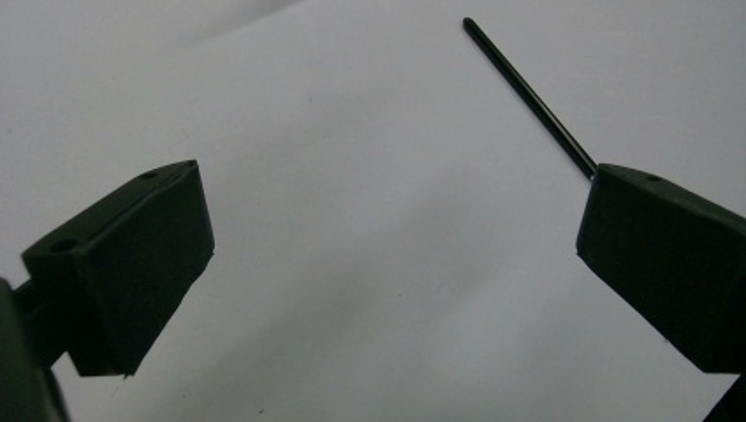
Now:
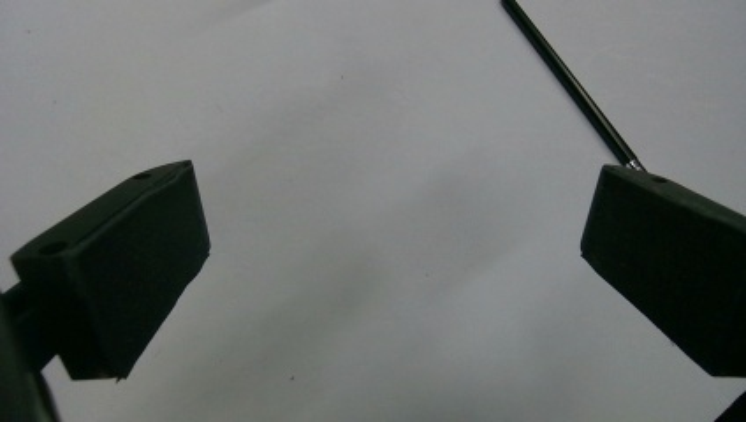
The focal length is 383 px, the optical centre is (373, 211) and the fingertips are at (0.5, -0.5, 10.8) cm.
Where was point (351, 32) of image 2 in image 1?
[320, 57]
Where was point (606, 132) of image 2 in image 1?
[572, 150]
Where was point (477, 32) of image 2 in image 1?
[443, 56]
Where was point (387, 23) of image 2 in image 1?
[356, 49]
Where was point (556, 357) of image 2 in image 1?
[548, 373]
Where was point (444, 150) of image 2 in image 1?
[419, 171]
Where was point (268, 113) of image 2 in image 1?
[236, 136]
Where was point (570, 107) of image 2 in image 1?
[538, 127]
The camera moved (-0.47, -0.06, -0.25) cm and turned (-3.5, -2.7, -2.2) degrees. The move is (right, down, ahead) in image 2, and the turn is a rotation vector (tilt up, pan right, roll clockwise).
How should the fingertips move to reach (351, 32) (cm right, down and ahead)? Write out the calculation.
Match in image 1: (320, 57)
Lens distortion: small
Corrected for the turn = (320, 57) rotated by (3.5, 2.7, 2.2) degrees = (344, 28)
Disparity in x = 344 - 351 = -7 px, too small to triangulate
Estimated depth: about 20.3 cm
Right of the camera = (x - centre x) * depth / focal length = (351 - 373) * 20.3 / 383 = -1.2 cm
Down from the camera = (y - centre y) * depth / focal length = (32 - 211) * 20.3 / 383 = -9.5 cm
Offset = (right, down, depth) - fingertips = (-1.2, -9.5, 20.3) - (0.5, -0.5, 10.8) = (-1.7, -9.0, 9.5) cm
Is that point where the fingertips would close? no
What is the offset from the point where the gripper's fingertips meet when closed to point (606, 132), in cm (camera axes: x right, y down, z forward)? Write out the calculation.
Match in image 1: (572, 150)
Lens distortion: small
Corrected for the turn = (572, 150) rotated by (3.5, 2.7, 2.2) degrees = (601, 132)
Disparity in x = 601 - 606 = -5 px, too small to triangulate
Estimated depth: about 18.5 cm
Right of the camera = (x - centre x) * depth / focal length = (606 - 373) * 18.5 / 383 = 11.3 cm
Down from the camera = (y - centre y) * depth / focal length = (132 - 211) * 18.5 / 383 = -3.8 cm
Offset = (right, down, depth) - fingertips = (11.3, -3.8, 18.5) - (0.5, -0.5, 10.8) = (10.8, -3.3, 7.7) cm
Is that point where the fingertips would close? no
